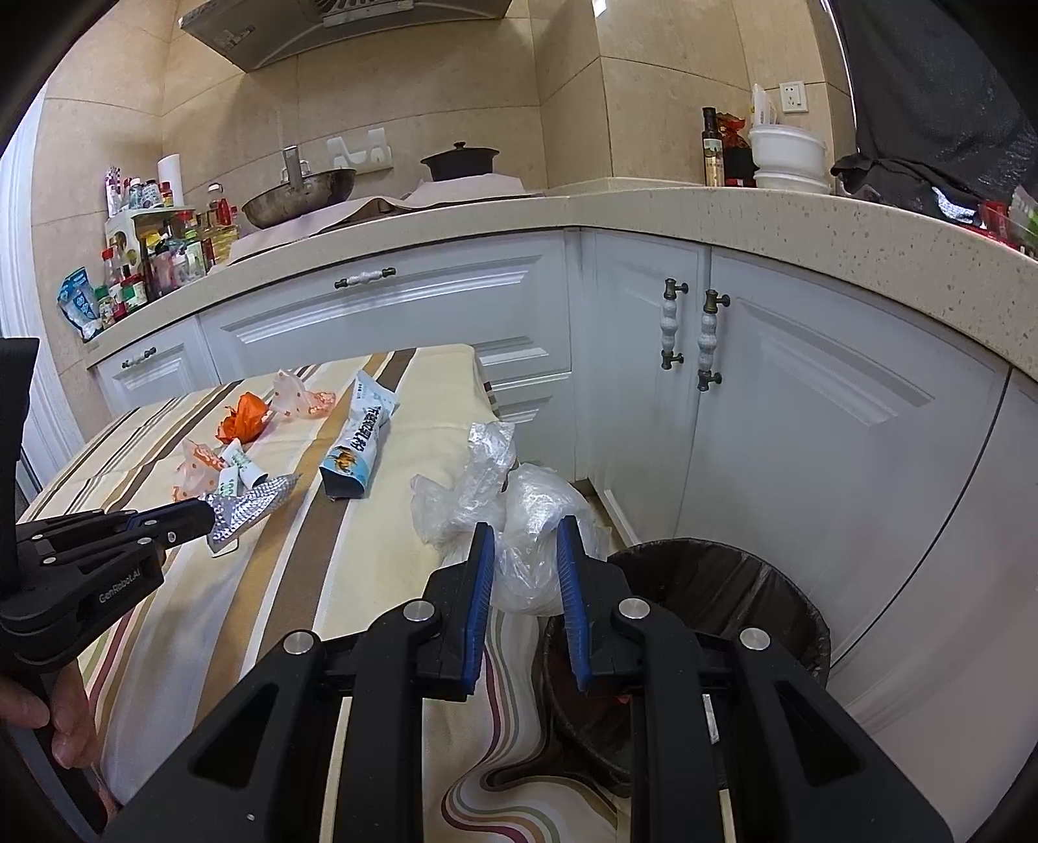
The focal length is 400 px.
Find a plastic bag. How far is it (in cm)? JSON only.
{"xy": [538, 498], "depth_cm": 13.5}
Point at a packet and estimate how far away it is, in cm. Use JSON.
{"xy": [348, 466], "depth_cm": 22.9}
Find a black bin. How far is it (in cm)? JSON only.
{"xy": [715, 587], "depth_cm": 37.9}
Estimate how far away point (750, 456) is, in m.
0.386
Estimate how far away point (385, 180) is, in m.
0.990
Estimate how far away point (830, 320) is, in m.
0.240
